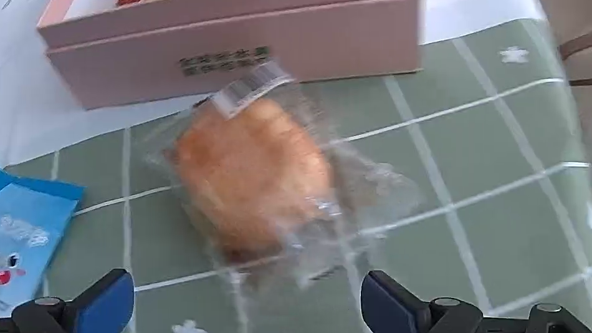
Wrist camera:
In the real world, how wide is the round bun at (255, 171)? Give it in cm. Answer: 5.3 centimeters
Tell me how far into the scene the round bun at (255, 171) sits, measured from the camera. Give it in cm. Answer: 18.3 centimeters
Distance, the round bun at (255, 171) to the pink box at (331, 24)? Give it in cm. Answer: 8.1 centimeters
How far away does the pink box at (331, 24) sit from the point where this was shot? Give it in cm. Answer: 20.8 centimeters
